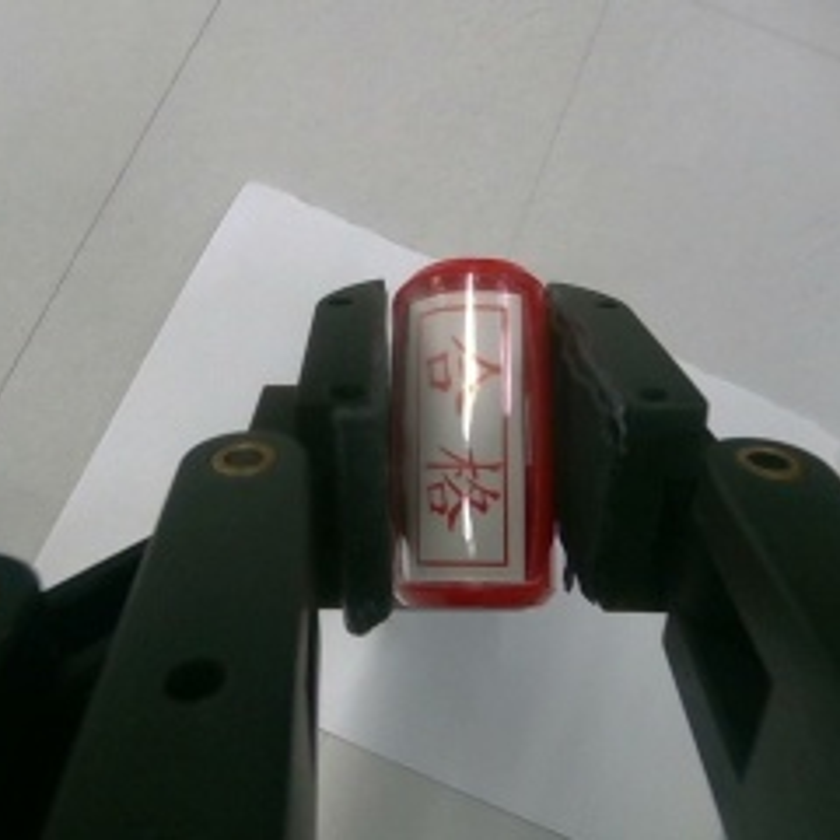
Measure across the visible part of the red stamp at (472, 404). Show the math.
Physical size ≈ 4.7 cm
Opposite edges: (472, 260), (472, 607)
Apparent size = 607 − 260 = 347 px
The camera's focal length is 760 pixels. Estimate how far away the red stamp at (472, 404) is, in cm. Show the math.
Depth = focal length × physical size ÷ apparent size = 760 × 4.7 ÷ 347 = 10.3 cm
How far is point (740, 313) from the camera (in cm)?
17.9
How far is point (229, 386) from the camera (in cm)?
16.4
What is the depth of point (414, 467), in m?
0.10
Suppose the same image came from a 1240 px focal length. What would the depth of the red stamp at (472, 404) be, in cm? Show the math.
Depth = focal length × physical size ÷ apparent size = 1240 × 4.7 ÷ 347 = 16.8 cm
